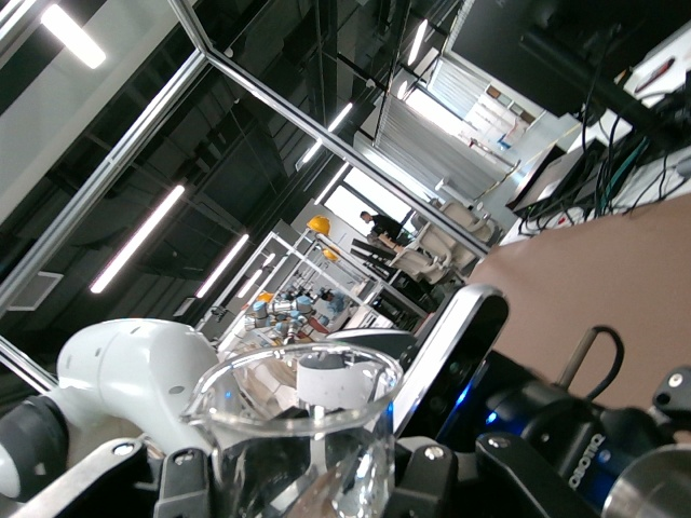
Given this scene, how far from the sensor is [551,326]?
0.67 meters

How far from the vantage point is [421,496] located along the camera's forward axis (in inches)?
3.51

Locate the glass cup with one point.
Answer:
(297, 426)

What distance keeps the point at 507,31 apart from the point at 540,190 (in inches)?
16.71

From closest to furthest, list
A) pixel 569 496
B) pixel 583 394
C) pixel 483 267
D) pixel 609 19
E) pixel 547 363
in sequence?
pixel 569 496
pixel 583 394
pixel 547 363
pixel 609 19
pixel 483 267

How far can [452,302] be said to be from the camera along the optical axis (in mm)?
202

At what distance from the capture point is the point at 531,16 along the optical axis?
77.7 centimetres

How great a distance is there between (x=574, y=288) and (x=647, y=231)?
0.437ft

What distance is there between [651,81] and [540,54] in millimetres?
552

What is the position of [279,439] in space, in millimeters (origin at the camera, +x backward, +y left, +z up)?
(-100, 16, -43)

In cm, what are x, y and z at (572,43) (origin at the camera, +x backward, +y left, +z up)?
(-77.2, -41.9, 40.5)

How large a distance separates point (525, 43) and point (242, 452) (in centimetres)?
87.3

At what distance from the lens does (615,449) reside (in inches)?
6.56

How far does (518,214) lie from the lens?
3.903 ft

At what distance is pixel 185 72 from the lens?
4.416 feet

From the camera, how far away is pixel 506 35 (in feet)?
2.80

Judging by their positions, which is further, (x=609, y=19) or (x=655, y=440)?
(x=609, y=19)

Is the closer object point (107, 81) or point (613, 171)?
point (613, 171)
